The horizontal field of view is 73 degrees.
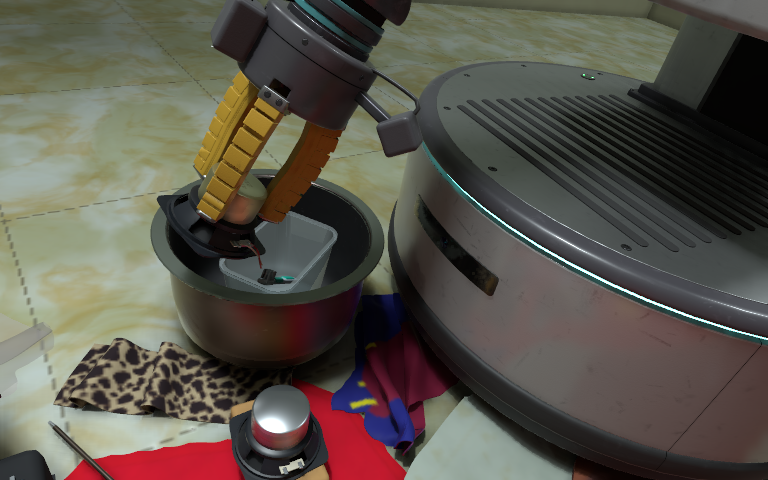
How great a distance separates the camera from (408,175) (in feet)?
1.902

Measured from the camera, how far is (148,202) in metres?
0.748

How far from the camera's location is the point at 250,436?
42.9cm

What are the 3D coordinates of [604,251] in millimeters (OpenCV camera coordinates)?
(165, 9, 387)

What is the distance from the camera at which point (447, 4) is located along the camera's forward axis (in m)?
2.217

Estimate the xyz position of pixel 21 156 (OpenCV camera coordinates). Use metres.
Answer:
(-0.549, -0.127, 0.786)

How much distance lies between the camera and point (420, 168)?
534 millimetres

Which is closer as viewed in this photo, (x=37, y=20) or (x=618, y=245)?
(x=618, y=245)

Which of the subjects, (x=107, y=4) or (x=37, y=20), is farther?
(x=107, y=4)

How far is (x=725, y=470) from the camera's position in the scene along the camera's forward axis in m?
0.448

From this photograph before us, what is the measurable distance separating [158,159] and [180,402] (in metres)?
0.480

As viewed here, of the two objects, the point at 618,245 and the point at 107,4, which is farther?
the point at 107,4

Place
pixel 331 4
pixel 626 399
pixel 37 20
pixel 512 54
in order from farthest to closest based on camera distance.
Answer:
pixel 512 54 > pixel 37 20 > pixel 626 399 > pixel 331 4

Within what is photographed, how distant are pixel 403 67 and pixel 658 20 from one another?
207.2cm

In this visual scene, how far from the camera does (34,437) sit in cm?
45.2

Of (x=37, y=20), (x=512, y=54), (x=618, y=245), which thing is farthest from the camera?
(x=512, y=54)

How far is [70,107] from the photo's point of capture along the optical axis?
93.4cm

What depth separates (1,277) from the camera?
0.589 metres

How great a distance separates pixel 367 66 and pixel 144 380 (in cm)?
37.9

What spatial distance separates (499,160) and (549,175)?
47mm

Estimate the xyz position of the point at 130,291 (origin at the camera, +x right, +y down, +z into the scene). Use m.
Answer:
(-0.296, 0.060, 0.606)

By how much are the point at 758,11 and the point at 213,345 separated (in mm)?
512

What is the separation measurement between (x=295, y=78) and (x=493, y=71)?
444mm
